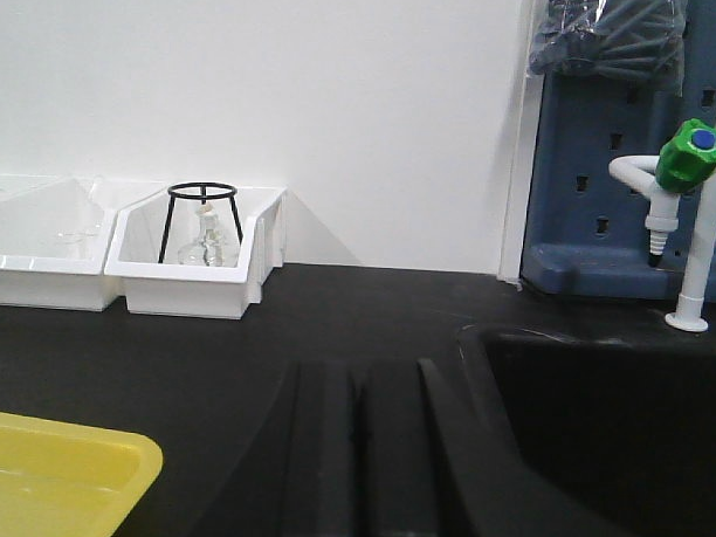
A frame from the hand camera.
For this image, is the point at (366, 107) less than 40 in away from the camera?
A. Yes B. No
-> A. Yes
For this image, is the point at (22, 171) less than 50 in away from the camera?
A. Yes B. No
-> A. Yes
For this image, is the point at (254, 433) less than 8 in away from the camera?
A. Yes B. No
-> B. No
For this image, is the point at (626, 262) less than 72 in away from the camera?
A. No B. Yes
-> B. Yes
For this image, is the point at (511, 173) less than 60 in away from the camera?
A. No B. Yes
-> B. Yes
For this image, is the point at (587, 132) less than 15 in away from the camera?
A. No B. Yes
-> A. No
